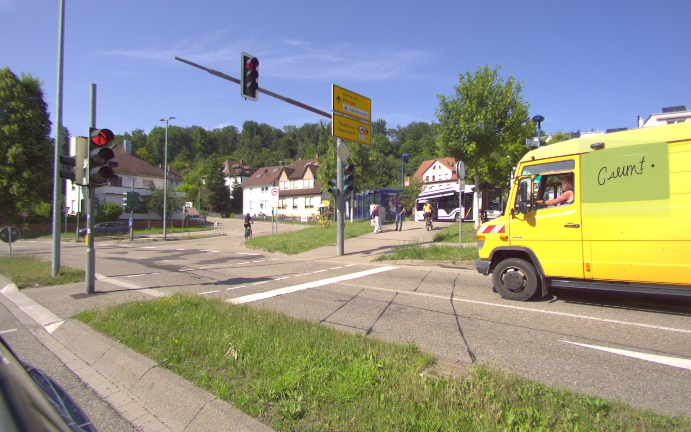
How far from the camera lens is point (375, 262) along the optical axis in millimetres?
11910

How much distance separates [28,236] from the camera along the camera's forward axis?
37.2 meters

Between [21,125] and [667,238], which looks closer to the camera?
[667,238]

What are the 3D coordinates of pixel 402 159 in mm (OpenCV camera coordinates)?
(4873, -4236, 28117)

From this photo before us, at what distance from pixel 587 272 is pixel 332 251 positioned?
1161 centimetres

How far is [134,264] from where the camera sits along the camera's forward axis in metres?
14.1

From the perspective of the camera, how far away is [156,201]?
43.7 metres

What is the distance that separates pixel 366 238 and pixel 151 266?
1125 cm

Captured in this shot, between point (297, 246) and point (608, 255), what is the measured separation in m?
13.9

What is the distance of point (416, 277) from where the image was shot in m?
9.20

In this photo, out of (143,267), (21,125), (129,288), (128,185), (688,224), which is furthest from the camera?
(128,185)

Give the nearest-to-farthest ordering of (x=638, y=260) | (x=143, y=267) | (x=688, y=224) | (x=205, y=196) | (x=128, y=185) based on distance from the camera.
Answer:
(x=688, y=224)
(x=638, y=260)
(x=143, y=267)
(x=128, y=185)
(x=205, y=196)

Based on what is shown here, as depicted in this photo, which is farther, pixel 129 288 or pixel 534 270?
pixel 129 288

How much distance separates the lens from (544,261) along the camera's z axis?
19.6 ft

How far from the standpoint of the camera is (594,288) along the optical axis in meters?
5.44

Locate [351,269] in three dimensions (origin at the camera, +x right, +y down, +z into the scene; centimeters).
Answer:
(35, 164, 1102)

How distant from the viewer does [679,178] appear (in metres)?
4.93

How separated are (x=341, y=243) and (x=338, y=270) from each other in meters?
7.96

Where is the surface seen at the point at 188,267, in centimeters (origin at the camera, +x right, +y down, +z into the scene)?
(-542, 183, 1278)

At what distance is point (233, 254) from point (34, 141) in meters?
35.7

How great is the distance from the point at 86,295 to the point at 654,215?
1004cm

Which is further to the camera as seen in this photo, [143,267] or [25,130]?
[25,130]

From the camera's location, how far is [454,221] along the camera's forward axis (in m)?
28.6
